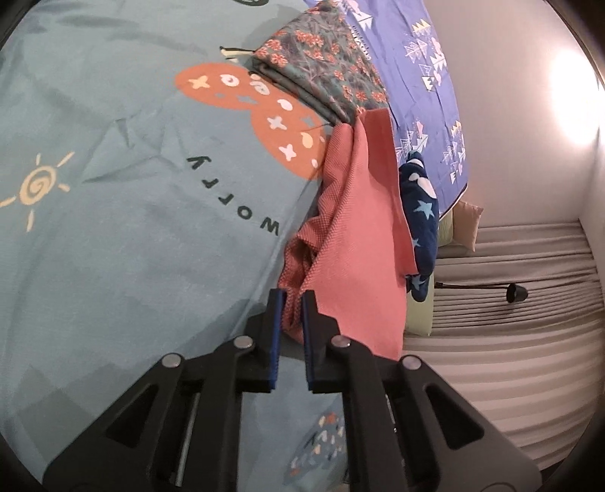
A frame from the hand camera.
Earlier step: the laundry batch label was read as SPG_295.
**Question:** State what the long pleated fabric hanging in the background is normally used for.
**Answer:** covering a window

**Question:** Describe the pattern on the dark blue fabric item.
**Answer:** It has light-coloured stars on a dark blue background.

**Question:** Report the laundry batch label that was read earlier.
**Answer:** SPG_295

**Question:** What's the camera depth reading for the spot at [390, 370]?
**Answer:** ~6.5cm

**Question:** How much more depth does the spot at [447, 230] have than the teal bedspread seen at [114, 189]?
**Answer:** ~125.1cm

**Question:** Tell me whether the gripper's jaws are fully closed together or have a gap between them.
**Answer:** a gap between them

